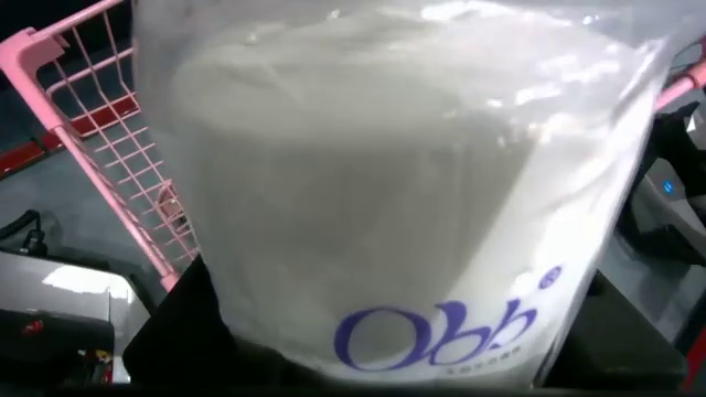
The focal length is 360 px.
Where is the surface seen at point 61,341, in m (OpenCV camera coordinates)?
(-0.532, 0.263, 0.672)

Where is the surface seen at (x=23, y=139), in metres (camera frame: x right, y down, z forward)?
(-0.731, -0.136, 0.817)

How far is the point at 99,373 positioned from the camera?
69.8 centimetres

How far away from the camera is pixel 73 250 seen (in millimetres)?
872

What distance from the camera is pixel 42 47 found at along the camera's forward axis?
1.001 ft

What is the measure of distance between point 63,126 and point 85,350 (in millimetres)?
579

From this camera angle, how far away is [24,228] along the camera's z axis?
821 mm

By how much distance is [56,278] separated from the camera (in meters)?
0.675

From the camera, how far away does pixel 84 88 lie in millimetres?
859

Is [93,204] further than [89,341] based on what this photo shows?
Yes

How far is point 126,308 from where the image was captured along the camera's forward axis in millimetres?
707

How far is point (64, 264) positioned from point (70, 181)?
31.5 centimetres

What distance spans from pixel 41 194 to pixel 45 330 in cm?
38.3

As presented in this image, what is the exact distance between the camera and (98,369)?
0.700 m

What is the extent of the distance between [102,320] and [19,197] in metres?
0.432

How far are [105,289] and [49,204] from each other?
1.169 feet

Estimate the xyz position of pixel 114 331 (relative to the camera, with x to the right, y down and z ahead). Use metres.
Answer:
(-0.452, 0.254, 0.698)

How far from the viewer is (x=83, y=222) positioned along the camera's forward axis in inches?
35.33

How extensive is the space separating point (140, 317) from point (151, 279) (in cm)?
22.4
